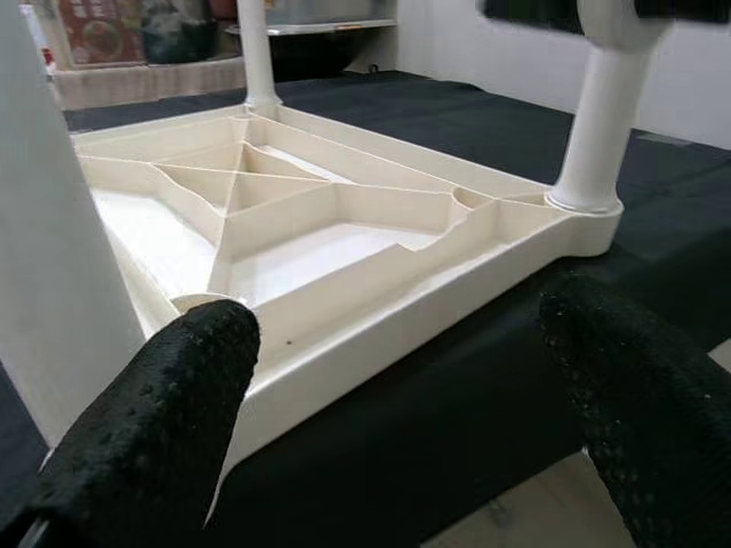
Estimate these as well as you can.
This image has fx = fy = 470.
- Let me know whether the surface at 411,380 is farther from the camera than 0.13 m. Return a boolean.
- True
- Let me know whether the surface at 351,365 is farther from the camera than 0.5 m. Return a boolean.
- False
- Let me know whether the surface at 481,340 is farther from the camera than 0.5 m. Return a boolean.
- False
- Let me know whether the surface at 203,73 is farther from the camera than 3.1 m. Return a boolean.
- False
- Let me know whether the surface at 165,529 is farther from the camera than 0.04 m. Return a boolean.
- True
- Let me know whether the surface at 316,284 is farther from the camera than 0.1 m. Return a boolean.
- True
